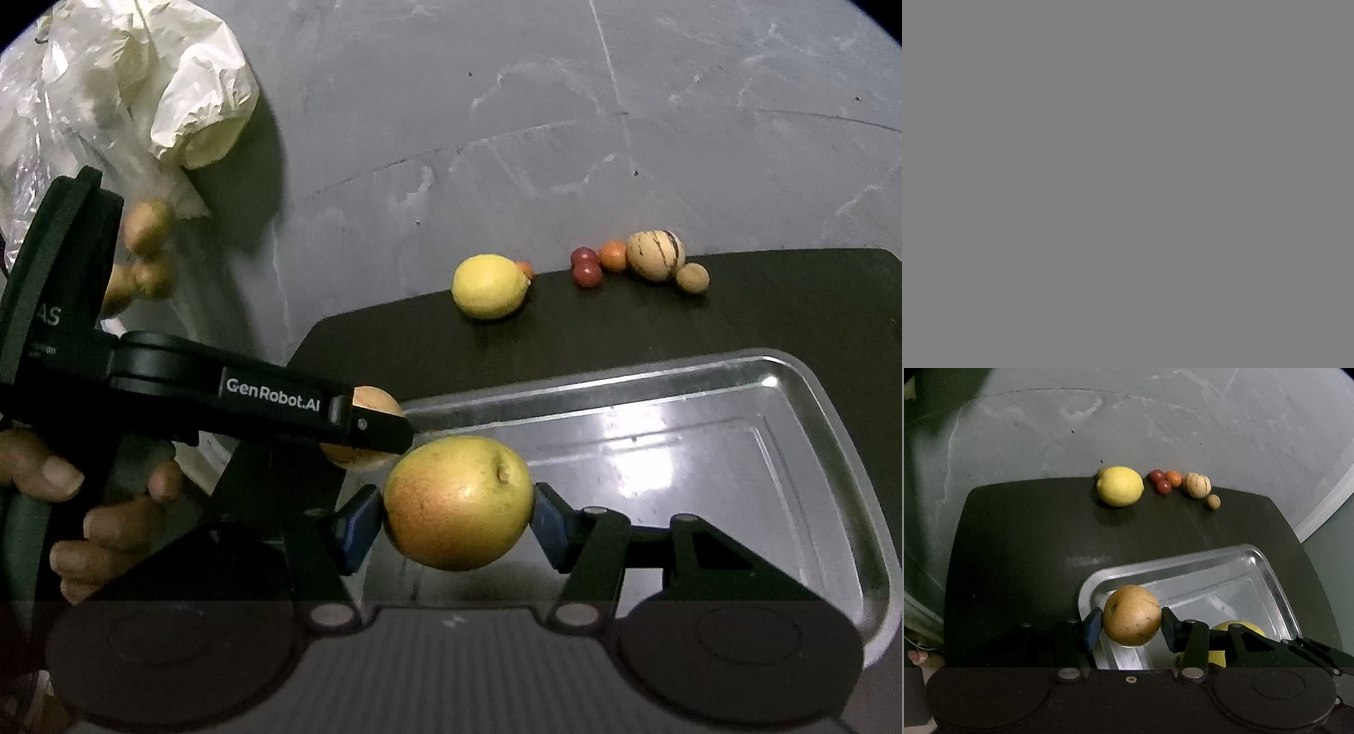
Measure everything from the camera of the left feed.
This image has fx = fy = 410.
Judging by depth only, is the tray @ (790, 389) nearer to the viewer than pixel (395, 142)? Yes
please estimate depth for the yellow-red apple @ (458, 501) 0.116 meters
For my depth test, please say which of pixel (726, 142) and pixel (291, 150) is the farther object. Pixel (291, 150)
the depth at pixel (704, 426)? 0.212 meters
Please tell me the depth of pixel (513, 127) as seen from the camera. 0.296 meters
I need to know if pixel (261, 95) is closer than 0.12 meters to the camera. No
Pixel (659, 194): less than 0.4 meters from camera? Yes
